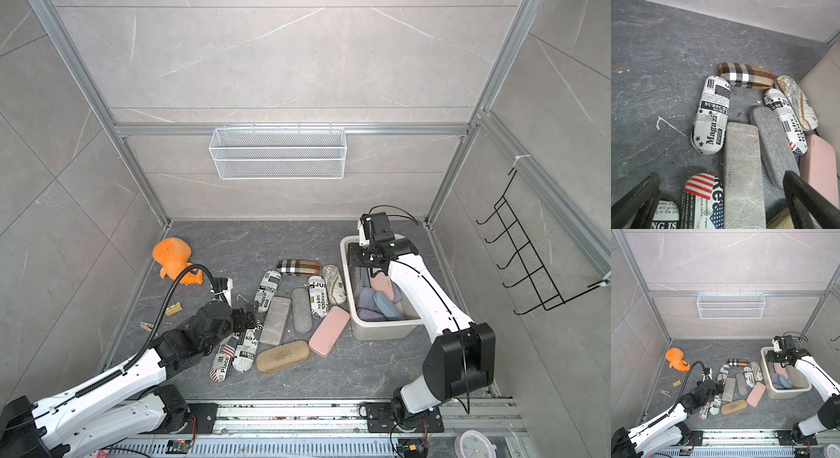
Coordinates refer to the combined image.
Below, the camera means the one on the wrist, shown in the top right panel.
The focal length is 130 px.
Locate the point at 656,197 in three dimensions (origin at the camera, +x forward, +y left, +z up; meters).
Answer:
(0.091, 0.049, -0.055)

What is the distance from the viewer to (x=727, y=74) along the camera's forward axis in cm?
30.1

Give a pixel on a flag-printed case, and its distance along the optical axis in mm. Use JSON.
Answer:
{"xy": [704, 198], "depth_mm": 185}

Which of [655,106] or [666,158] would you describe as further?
[655,106]

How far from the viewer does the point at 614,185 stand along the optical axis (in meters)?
0.188

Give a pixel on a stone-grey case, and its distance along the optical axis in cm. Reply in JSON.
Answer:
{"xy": [742, 168], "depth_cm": 22.2}

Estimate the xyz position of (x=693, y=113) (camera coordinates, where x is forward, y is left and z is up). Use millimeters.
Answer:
(270, 69, 2)

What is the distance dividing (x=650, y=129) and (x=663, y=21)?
1.018ft

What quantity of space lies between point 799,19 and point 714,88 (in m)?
0.549

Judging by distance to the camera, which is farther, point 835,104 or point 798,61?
point 798,61

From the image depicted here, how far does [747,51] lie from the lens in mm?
419

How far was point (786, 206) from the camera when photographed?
251 mm

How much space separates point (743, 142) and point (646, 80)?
0.236m

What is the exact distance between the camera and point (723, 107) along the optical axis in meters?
0.260

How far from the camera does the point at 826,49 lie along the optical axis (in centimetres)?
61.4

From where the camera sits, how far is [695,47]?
0.355 m

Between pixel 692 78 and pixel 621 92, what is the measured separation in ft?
0.473

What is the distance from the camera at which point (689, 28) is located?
381 mm

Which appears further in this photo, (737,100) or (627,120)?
(737,100)
